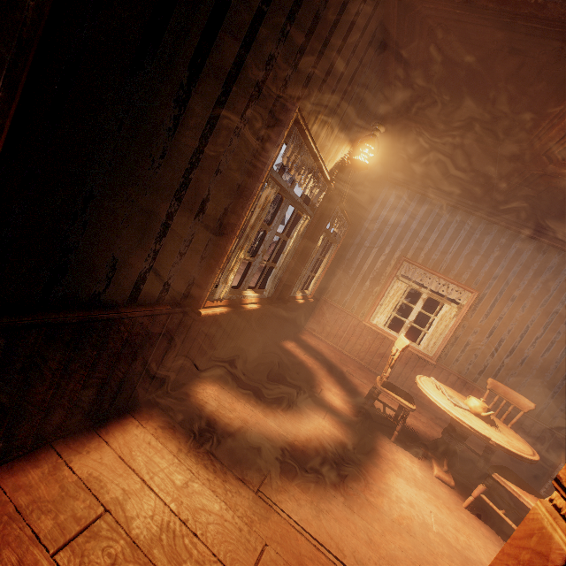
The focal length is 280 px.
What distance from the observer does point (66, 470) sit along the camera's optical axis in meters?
1.51

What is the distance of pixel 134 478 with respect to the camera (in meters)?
1.64

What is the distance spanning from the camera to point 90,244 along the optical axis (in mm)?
1256

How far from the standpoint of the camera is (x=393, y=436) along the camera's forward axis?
3.55 m

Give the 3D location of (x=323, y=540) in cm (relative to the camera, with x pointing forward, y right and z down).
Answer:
(183, 26, 167)

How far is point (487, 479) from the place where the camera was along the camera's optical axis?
2.92m

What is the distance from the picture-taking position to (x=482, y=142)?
12.3 ft

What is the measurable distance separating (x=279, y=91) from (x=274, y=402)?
2.84 metres

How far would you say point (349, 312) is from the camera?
6.32 meters

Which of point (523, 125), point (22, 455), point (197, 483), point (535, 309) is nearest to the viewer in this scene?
point (22, 455)

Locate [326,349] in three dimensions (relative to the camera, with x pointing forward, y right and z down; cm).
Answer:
(591, 91, 139)

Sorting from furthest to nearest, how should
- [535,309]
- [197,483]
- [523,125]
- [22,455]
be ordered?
1. [535,309]
2. [523,125]
3. [197,483]
4. [22,455]

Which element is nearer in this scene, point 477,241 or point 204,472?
point 204,472

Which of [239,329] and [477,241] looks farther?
[477,241]

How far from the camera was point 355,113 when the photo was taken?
3059mm

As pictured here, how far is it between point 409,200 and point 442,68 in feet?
10.6

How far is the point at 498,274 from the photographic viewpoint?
5.44m

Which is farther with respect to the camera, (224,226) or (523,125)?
(523,125)

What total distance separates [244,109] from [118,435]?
2.18 metres

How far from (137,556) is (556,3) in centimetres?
422

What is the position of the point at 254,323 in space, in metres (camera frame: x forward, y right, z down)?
(3.50, -0.36, 0.50)

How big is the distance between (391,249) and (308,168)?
3969 mm

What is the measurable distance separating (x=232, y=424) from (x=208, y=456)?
1.42 feet
